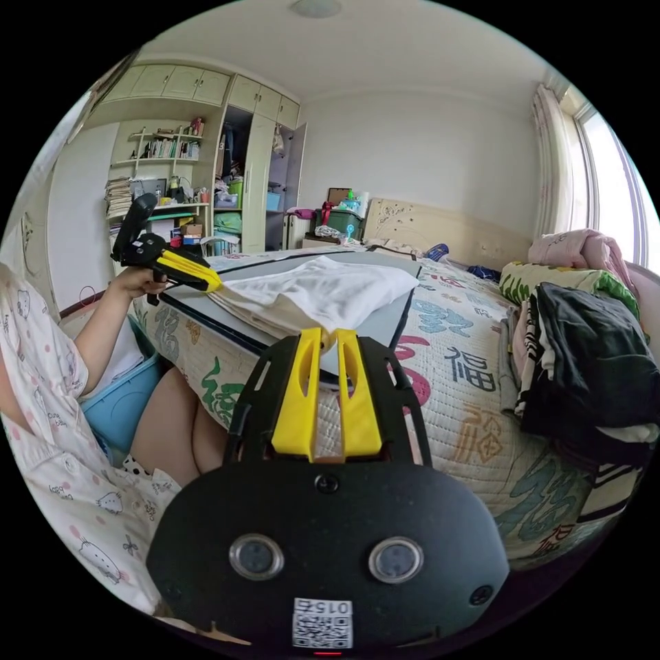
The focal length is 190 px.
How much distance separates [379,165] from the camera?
101.35 inches

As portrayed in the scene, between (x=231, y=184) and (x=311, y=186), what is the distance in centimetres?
160.8

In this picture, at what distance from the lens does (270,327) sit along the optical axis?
315 mm

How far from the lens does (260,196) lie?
3.090 m

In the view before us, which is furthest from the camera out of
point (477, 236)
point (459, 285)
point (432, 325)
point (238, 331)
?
point (477, 236)

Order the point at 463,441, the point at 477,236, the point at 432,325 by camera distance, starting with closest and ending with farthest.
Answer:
1. the point at 463,441
2. the point at 432,325
3. the point at 477,236

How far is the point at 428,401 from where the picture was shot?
0.874 feet

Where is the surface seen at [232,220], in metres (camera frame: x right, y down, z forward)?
(-1.810, -2.152, 2.924)

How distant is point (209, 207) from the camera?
2.427m

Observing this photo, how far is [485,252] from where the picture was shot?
7.578 feet

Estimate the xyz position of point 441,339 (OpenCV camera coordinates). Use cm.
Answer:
(26.7, 0.5, 42.1)

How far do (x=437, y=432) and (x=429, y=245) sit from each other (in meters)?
3.305

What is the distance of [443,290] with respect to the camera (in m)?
0.825

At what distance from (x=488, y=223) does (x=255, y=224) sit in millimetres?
4167

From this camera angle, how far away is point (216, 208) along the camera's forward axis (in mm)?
2574

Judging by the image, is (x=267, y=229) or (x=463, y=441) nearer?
(x=463, y=441)

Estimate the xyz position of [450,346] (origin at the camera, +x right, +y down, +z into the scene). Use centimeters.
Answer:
(28.1, 2.0, 40.3)

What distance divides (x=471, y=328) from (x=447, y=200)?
316.7cm

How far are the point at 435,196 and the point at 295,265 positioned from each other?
10.219 ft

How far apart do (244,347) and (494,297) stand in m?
1.480

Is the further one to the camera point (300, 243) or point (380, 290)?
point (300, 243)

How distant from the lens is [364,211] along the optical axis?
2982mm

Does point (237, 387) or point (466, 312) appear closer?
point (237, 387)
